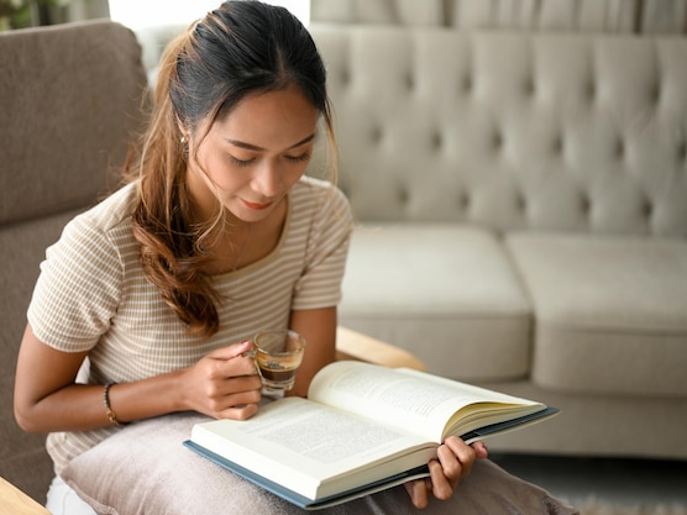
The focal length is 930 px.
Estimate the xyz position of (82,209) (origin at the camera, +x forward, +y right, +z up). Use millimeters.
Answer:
(1700, -478, 88)

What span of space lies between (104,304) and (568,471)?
1598 mm

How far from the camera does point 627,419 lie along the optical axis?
2320 mm

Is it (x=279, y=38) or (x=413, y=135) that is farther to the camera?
(x=413, y=135)

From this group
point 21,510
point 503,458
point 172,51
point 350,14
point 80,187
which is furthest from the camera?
point 350,14

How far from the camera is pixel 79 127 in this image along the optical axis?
166 cm

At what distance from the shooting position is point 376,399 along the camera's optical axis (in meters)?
1.26

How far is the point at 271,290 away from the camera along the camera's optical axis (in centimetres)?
146

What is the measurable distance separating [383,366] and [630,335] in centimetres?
95

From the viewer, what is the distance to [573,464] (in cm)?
251

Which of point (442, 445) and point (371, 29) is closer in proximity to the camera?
point (442, 445)

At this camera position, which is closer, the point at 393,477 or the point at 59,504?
the point at 393,477

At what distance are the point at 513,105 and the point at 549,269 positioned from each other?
1.88ft

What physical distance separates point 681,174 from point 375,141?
920mm

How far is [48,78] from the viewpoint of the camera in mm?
1607

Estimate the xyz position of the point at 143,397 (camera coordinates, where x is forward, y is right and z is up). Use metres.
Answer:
(1.27, -0.27, -0.19)

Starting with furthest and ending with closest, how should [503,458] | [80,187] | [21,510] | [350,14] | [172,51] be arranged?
[350,14], [503,458], [80,187], [172,51], [21,510]

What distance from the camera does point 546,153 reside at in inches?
110

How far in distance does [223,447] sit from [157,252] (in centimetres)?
30

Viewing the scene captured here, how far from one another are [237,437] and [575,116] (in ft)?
6.39

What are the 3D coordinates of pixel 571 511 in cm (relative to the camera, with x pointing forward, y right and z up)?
(126, 31, -35)

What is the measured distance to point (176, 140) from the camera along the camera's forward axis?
1318 millimetres

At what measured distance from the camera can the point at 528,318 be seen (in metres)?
2.27
